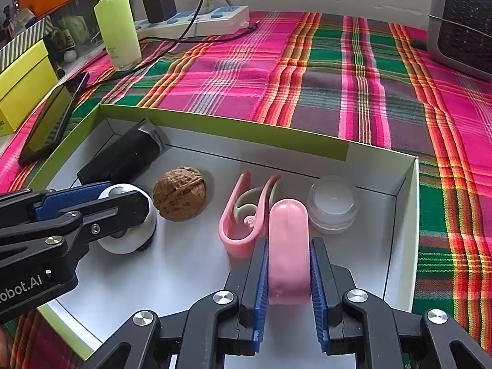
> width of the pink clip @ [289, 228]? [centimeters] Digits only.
1.7
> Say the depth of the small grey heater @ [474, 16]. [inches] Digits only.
7.9
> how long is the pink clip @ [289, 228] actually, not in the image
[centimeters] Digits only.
4.7
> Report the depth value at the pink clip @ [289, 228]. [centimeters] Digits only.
11.2
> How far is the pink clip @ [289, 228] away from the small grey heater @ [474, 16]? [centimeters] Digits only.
31.5
